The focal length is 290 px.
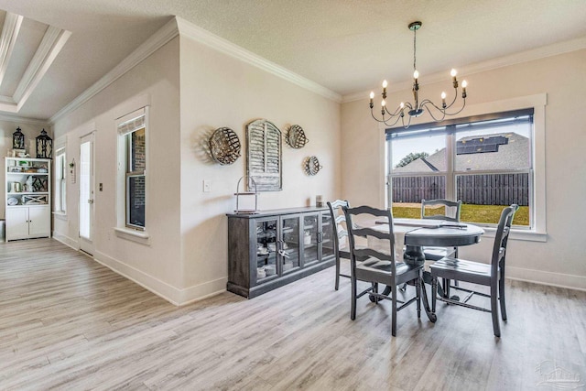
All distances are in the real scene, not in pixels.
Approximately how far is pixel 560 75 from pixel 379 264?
3111 millimetres

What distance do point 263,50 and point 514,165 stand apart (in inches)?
135

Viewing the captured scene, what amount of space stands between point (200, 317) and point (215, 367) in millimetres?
798

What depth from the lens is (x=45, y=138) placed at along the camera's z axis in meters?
6.74

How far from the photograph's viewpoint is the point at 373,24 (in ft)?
9.40

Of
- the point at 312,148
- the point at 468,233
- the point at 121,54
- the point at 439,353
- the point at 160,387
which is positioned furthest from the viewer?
the point at 312,148

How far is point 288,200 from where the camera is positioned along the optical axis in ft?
13.6

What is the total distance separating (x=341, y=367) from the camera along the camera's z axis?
6.15ft

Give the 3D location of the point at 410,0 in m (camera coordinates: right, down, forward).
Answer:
(1.01, -1.67, 2.51)

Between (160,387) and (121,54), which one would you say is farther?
(121,54)

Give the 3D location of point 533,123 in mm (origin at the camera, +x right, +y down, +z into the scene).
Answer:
(2909, -876, 3543)

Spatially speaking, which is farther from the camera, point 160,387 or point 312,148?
point 312,148

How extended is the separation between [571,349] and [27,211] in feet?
29.7

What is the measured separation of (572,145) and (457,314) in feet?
8.01

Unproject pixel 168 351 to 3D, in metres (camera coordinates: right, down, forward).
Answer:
(-0.88, 1.10, 2.07)

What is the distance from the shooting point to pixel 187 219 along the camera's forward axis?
2.93 metres

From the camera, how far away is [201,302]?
9.63 feet

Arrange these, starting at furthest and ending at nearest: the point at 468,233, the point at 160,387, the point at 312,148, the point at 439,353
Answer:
the point at 312,148 → the point at 468,233 → the point at 439,353 → the point at 160,387

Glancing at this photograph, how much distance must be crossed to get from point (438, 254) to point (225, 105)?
283cm

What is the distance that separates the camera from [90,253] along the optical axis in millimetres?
4906

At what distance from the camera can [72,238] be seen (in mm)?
5570

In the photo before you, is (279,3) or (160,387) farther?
(279,3)

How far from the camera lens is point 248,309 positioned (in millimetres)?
2775
